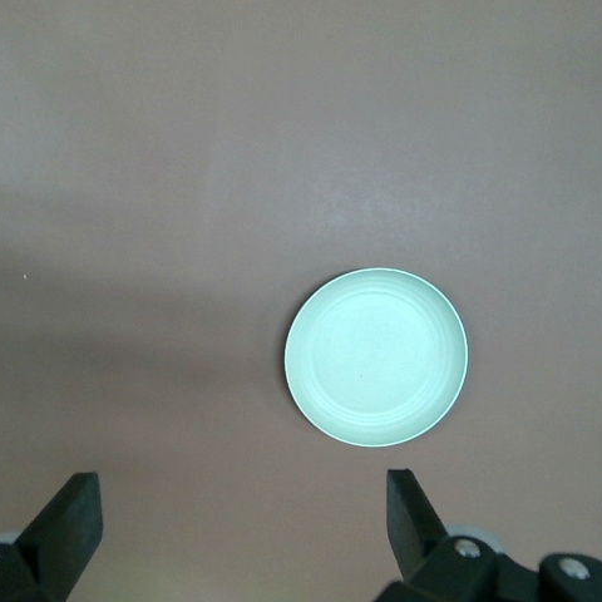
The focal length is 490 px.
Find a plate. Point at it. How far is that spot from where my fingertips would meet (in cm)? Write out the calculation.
Where the fingertips would meet: at (244, 479), depth ≈ 16.4 cm
Plate: at (375, 348), depth ≈ 60.8 cm
Ahead = object depth - fingertip depth = 60.8 - 16.4 = 44.4 cm
Right of the fingertips ≈ 13.5 cm
Down from the fingertips ≈ -0.3 cm
Straight-line distance = sqrt(ahead^2 + right^2 + down^2) = sqrt(44.4^2 + 13.5^2 + (-0.3)^2) = 46.4 cm
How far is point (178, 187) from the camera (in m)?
0.589
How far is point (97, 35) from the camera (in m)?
0.567
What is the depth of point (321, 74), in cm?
57.0
